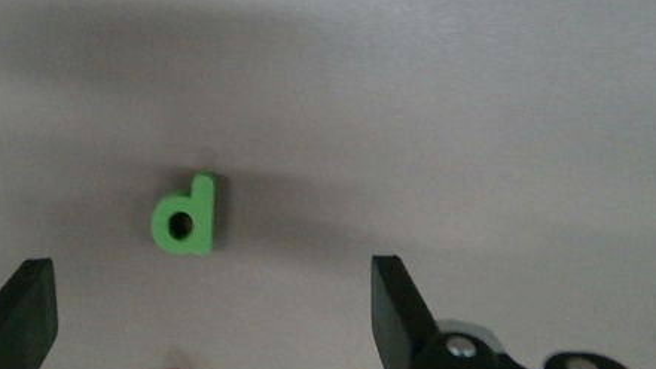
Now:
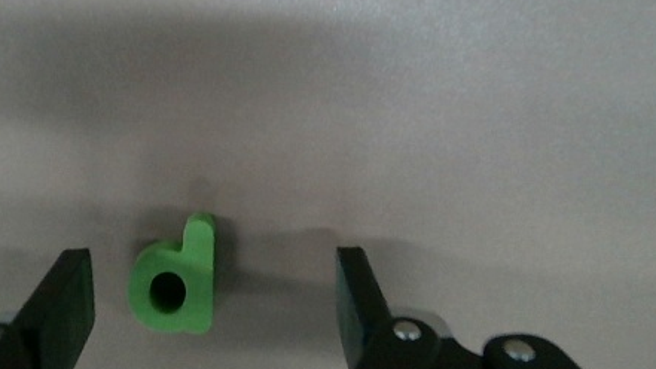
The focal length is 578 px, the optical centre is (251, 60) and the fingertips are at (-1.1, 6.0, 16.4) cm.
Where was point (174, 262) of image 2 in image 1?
[185, 205]
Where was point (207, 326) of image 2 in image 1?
[209, 251]
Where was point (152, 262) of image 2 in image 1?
[169, 204]
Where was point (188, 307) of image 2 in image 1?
[195, 236]
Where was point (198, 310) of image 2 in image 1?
[202, 239]
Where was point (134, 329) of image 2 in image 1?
[154, 250]
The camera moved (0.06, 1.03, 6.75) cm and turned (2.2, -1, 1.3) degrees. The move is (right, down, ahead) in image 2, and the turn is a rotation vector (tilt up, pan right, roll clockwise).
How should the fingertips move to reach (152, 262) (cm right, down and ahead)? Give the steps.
In image 1: (169, 204)
Lens distortion: small
Corrected for the turn = (169, 204) rotated by (-2.2, 1, -1.3) degrees = (182, 229)
Disparity in y = 229 − 262 = -33 px
Pixels from centre = 229 − 60 = 169 px
Depth = (focal length × move down − pixels from centre × move ahead) ÷ disparity = (578 × 1.03 − 169 × 6.75) ÷ (-33) = (595.34 − 1140.75) ÷ (-33) = -545.41 ÷ (-33) = 16.5 cm
Right of the camera = (x − centre x) × depth ÷ focal length = (152 − 251) × 16.5 ÷ 578 = -2.8 cm
Down from the camera = (y − centre y) × depth ÷ focal length = (262 − 60) × 16.5 ÷ 578 = 5.8 cm
From the fingertips = (right, down, depth) − fingertips = (-2.8, 5.8, 16.5) − (-1.1, 6.0, 16.4) = (-1.7, -0.2, 0.1) cm
Is that point where the fingertips would close? yes
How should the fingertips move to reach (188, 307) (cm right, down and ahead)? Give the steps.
In image 1: (195, 236)
Lens distortion: small
Corrected for the turn = (195, 236) rotated by (-2.2, 1, -1.3) degrees = (209, 261)
Disparity in y = 261 − 307 = -46 px
Pixels from centre = 261 − 60 = 201 px
Depth = (focal length × move down − pixels from centre × move ahead) ÷ disparity = (578 × 1.03 − 201 × 6.75) ÷ (-46) = (595.34 − 1356.75) ÷ (-46) = -761.41 ÷ (-46) = 16.6 cm
Right of the camera = (x − centre x) × depth ÷ focal length = (188 − 251) × 16.6 ÷ 578 = -1.8 cm
Down from the camera = (y − centre y) × depth ÷ focal length = (307 − 60) × 16.6 ÷ 578 = 7.1 cm
From the fingertips = (right, down, depth) − fingertips = (-1.8, 7.1, 16.6) − (-1.1, 6.0, 16.4) = (-0.7, 1.1, 0.2) cm
Is that point where the fingertips would close? maybe
